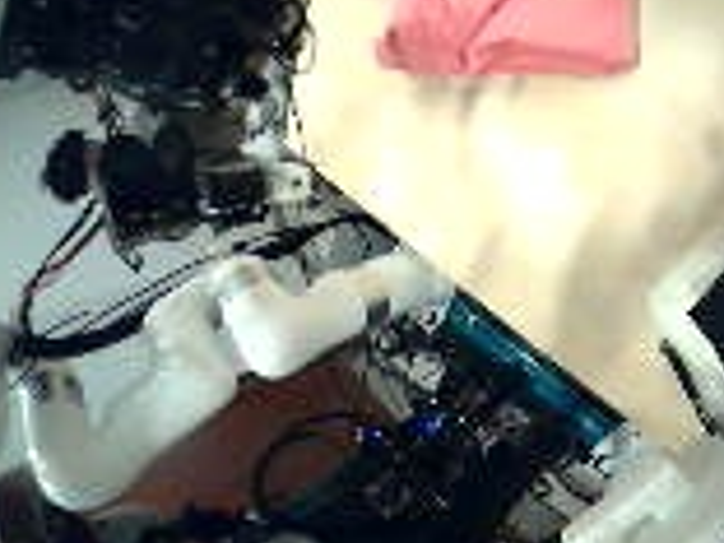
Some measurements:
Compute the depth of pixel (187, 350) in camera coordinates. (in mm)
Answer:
~365 mm.
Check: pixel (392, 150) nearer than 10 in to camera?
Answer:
No.
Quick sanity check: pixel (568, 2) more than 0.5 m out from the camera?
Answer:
No.
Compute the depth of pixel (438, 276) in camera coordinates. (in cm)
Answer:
~54.0 cm.
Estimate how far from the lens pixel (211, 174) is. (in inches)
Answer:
~8.5 in.
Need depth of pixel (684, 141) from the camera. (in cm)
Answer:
~21.0 cm.
